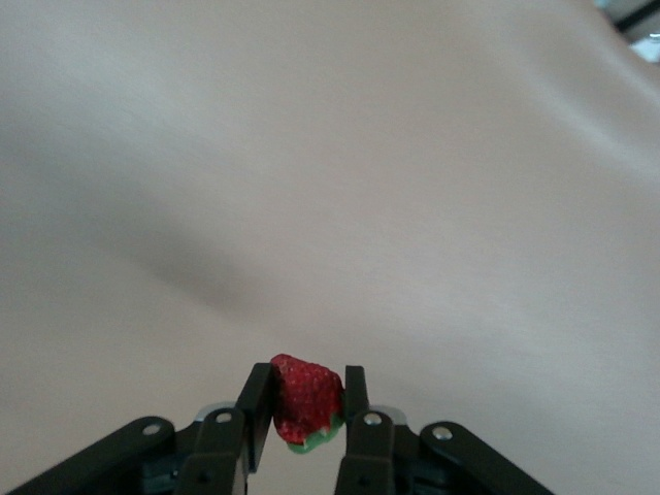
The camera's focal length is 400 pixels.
Q1. What distance separates pixel column 405, row 401 from the strawberry at pixel column 305, row 401? (Unit: centimetres)
(Use "not visible" if it's out of view.)
A1. About 18.3 cm.

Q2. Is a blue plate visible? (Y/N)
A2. N.

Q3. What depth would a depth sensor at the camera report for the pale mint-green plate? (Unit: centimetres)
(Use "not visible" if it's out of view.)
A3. not visible

